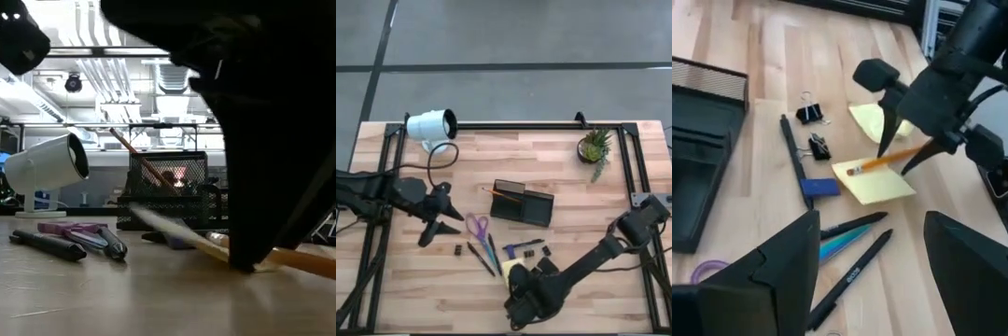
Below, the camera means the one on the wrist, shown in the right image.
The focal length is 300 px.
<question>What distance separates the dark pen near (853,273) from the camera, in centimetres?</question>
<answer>29.5 centimetres.</answer>
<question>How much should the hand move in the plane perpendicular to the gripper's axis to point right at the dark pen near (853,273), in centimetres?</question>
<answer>0.4 centimetres left and 14.0 centimetres down.</answer>
